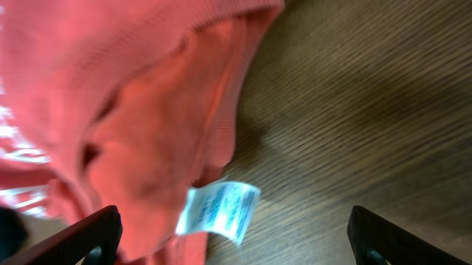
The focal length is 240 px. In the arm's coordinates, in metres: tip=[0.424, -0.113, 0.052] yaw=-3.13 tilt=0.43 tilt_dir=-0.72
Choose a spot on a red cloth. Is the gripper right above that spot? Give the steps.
Red cloth: at (146, 95)
Where the gripper would land: (264, 172)
Error right in the picture ≈ -0.040 m
Error up in the picture ≈ 0.047 m
Picture right, in the arm's axes = (cos(yaw), sin(yaw)) = (cos(-3.13), sin(-3.13)) = (-1.000, -0.012)
Picture up, in the arm's axes = (-sin(yaw), cos(yaw)) = (0.012, -1.000)
Move = error right * picture right + error up * picture up = -0.040 * (-1.000, -0.012) + 0.047 * (0.012, -1.000) = (0.041, -0.047) m
Goal = tip + move = (0.424, -0.113) + (0.041, -0.047) = (0.465, -0.160) m
Length of the move = sqrt(0.041^2 + (-0.047)^2) = 0.062 m
Lined up (within 0.02 m)? 0.062 >= 0.02, so no
